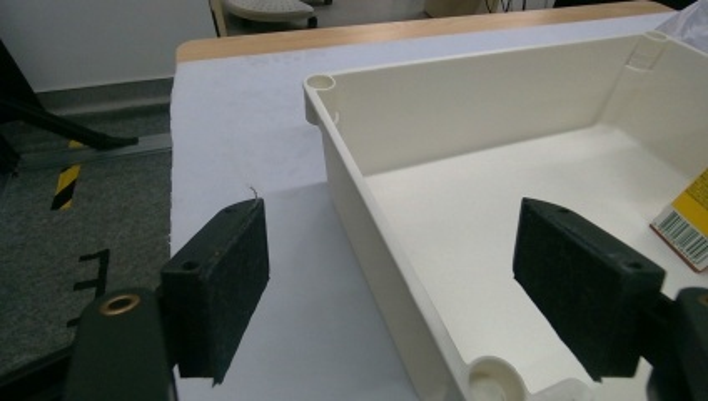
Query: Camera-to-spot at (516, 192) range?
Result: 27.0cm
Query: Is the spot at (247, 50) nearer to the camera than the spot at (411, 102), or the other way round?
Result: the spot at (411, 102)
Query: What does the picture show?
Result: Two dark gripper fingers are above a white-covered table, on either side of the wall of an off-white plastic bin with a partly visible yellow package inside.
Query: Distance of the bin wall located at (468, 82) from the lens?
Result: 25.5cm
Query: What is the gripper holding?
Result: Nothing, it's open
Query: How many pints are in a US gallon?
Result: Eight pints
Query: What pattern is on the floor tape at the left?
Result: Yellow and black stripes
